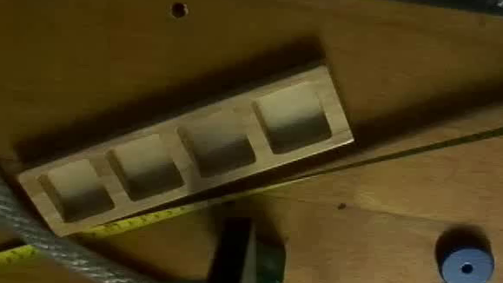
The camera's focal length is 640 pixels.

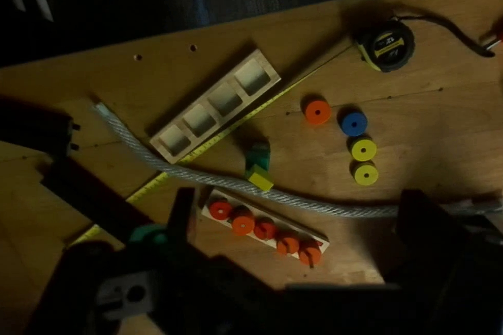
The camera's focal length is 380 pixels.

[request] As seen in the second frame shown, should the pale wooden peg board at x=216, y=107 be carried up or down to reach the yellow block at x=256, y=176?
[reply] down
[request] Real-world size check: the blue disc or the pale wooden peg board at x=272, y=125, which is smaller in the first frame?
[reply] the blue disc
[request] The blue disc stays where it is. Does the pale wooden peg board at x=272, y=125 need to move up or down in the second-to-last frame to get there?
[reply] down
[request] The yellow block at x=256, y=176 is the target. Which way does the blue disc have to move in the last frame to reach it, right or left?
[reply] left
